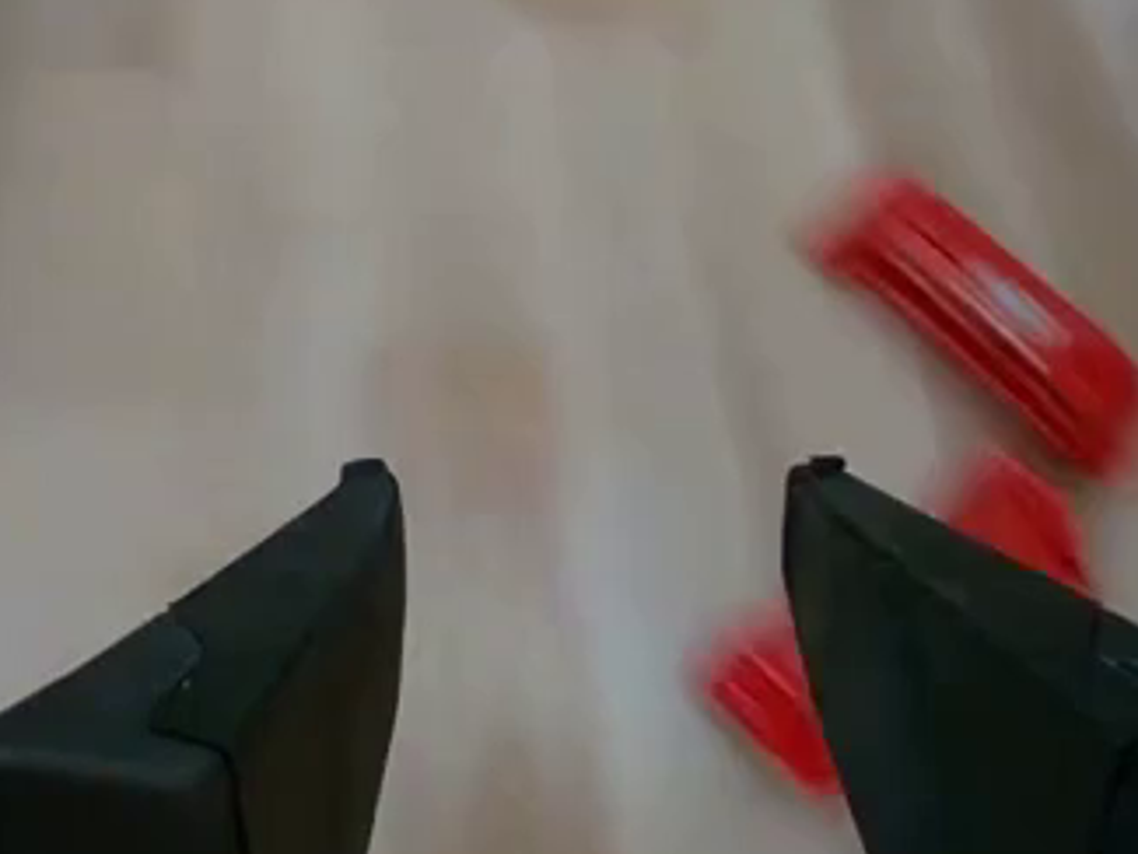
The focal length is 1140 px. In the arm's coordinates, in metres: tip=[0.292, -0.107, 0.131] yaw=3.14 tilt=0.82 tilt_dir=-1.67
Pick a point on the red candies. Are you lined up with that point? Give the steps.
Red candies: pixel (978, 323)
Spot straight below the gripper: (480, 708)
Error right in the image ≈ 0.115 m
Error up in the image ≈ 0.084 m
Image right, in the arm's axes = (cos(yaw), sin(yaw)) = (cos(3.14), sin(3.14)) = (-1.000, 0.002)
Image up, in the arm's axes = (-sin(yaw), cos(yaw)) = (-0.002, -1.000)
Move = error right × image right + error up × image up = 0.115 × (-1.000, 0.002) + 0.084 × (-0.002, -1.000) = (-0.115, -0.084) m
Goal = tip + move = (0.292, -0.107) + (-0.115, -0.084) = (0.177, -0.191) m
Length of the move = √((-0.115)² + (-0.084)²) = 0.142 m
Lined up (within 0.02 m)? 0.142 ≥ 0.02, so no
